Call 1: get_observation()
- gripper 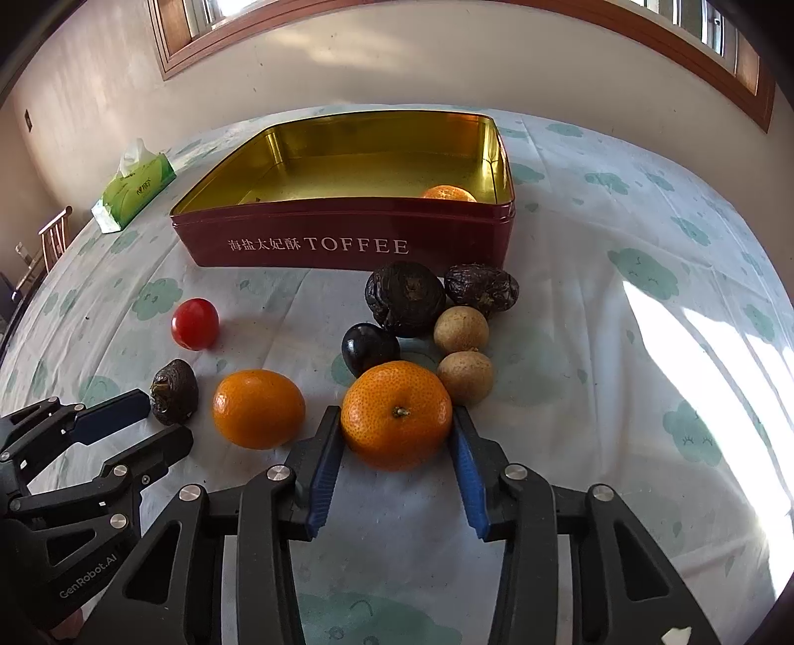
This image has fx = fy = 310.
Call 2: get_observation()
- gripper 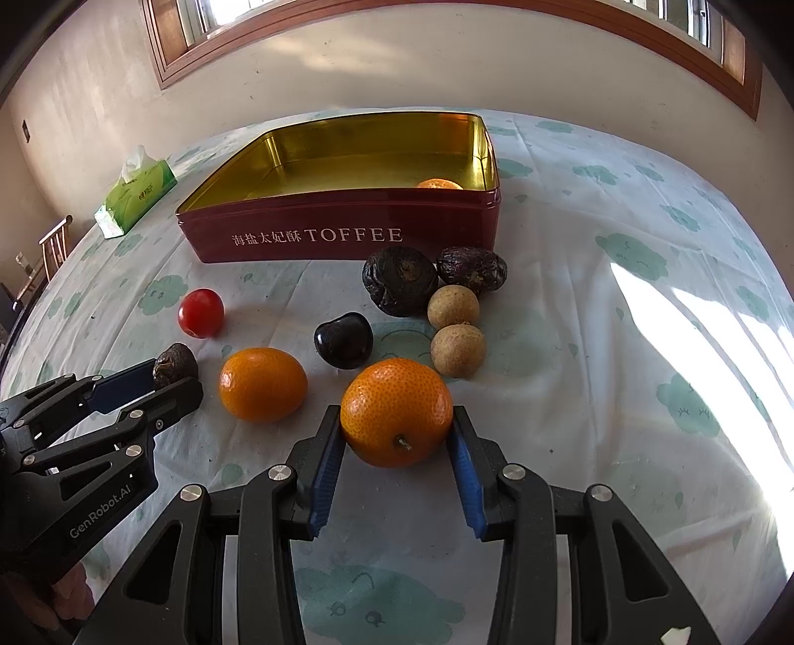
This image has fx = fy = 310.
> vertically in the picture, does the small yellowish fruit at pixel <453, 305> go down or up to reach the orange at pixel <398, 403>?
down
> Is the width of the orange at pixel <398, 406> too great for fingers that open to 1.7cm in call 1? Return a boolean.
true
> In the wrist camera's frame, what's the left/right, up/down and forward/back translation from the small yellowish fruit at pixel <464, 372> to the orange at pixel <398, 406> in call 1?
left: 2.6cm, then down: 0.9cm, then back: 1.7cm
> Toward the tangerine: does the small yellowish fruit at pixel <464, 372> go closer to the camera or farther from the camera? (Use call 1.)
farther
